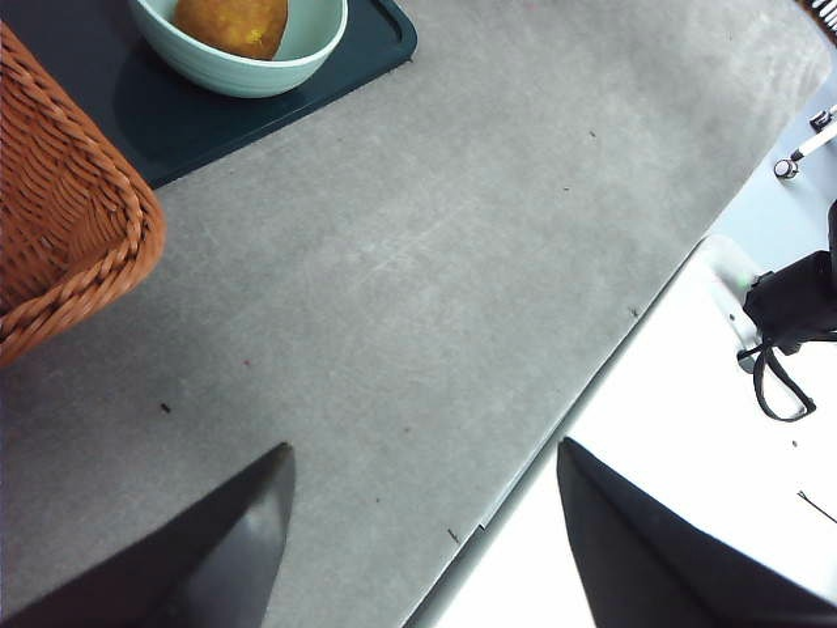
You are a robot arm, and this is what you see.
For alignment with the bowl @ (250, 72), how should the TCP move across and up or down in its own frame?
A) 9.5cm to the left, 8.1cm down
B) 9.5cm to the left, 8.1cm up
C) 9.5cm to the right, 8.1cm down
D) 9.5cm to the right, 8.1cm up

B

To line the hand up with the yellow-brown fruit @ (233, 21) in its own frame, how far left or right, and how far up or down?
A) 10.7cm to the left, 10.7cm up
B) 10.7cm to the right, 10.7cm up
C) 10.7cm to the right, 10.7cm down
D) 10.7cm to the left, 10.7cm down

A

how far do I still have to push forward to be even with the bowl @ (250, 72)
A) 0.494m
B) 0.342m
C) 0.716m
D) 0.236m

D

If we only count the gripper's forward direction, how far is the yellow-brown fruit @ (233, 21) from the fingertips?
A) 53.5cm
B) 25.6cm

B

